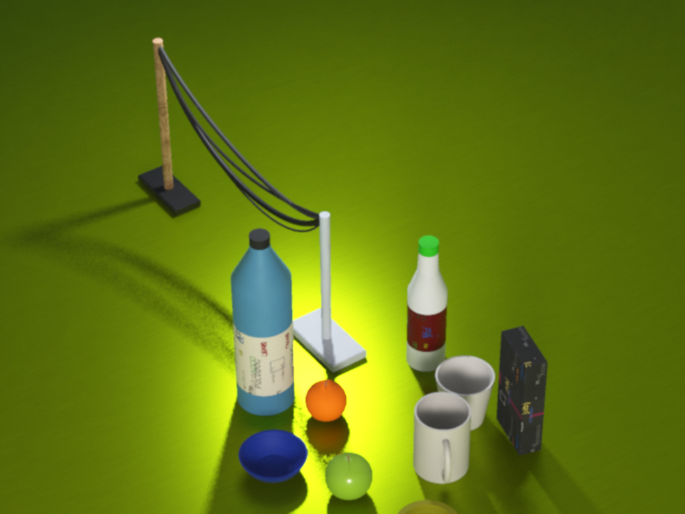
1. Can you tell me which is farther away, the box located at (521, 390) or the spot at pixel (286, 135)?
The spot at pixel (286, 135)
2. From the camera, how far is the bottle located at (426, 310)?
3.03 m
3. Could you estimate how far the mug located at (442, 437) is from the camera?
2.87 m
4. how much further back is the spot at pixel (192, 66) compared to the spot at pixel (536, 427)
0.82 m
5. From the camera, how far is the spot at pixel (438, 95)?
3.68 m
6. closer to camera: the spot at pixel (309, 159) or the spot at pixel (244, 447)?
The spot at pixel (244, 447)
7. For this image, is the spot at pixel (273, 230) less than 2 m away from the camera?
Nope
